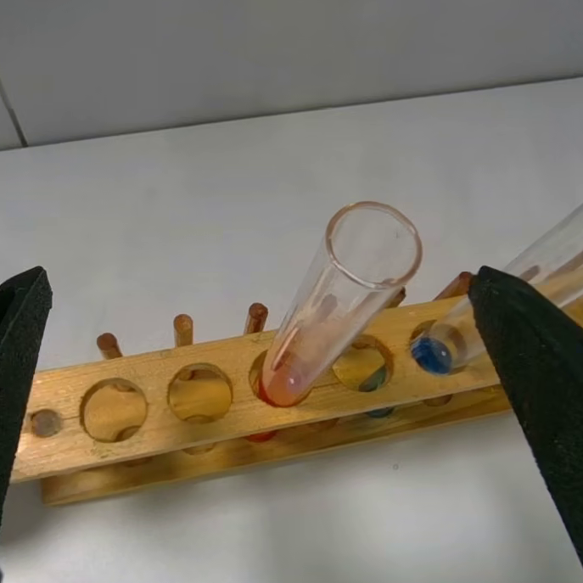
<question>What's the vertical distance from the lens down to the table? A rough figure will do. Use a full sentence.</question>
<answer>The camera is 27 cm above the table.</answer>
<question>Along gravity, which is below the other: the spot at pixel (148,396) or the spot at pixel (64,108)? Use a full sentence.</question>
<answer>The one that's lower is the spot at pixel (64,108).</answer>
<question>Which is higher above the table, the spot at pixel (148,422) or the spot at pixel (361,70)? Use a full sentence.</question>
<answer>Of the spot at pixel (148,422) and the spot at pixel (361,70), the spot at pixel (148,422) is higher.</answer>
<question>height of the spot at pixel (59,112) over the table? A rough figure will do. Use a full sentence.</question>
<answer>Measured up from the table, the spot at pixel (59,112) is at 3 cm.</answer>
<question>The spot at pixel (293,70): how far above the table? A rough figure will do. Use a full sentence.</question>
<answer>The spot at pixel (293,70) is 4 cm above the table.</answer>
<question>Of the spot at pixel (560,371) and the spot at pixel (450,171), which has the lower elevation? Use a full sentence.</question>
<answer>Of the spot at pixel (560,371) and the spot at pixel (450,171), the spot at pixel (450,171) is lower.</answer>
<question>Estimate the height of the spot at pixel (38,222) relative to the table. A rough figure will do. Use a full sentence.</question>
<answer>Relative to the table, the height of the spot at pixel (38,222) is 0 cm.</answer>
